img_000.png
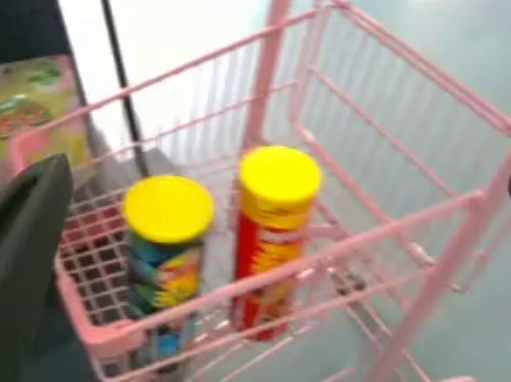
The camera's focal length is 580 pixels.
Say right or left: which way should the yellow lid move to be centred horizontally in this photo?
Right.

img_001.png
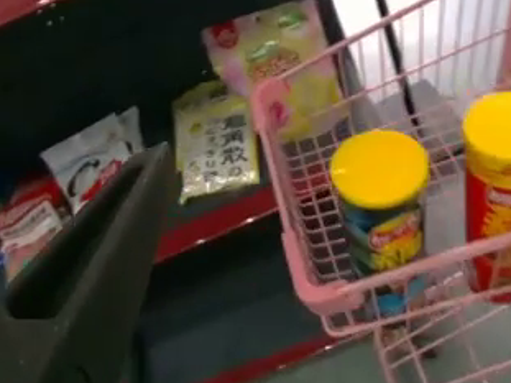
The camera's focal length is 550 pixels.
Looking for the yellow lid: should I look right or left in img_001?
Right.

